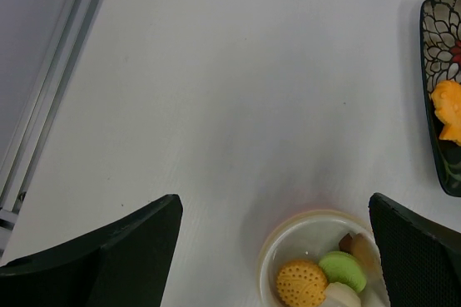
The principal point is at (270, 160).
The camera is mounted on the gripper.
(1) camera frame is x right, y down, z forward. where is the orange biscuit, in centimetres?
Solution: 2.8, 11.1, 28.8
